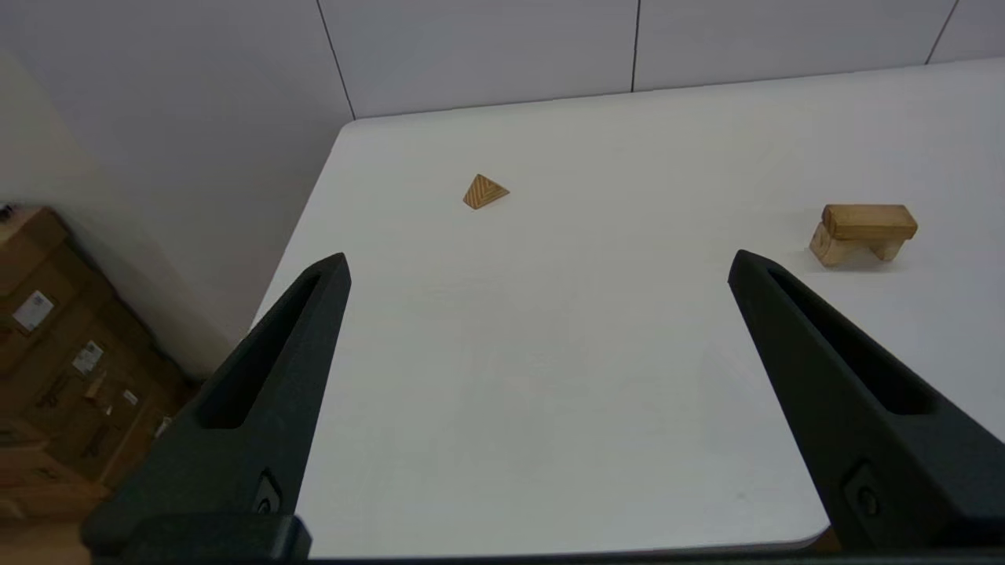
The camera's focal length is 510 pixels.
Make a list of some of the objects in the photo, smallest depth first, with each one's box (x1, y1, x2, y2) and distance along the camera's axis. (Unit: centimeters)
- wooden bridge block: [809, 205, 918, 267], 41.2 cm
- wooden pyramid: [463, 174, 510, 210], 54.9 cm
- brown cardboard box: [0, 208, 68, 297], 83.1 cm
- brown cardboard box: [0, 301, 139, 445], 85.1 cm
- brown cardboard box: [0, 245, 96, 375], 85.2 cm
- brown cardboard box: [100, 395, 177, 489], 113.7 cm

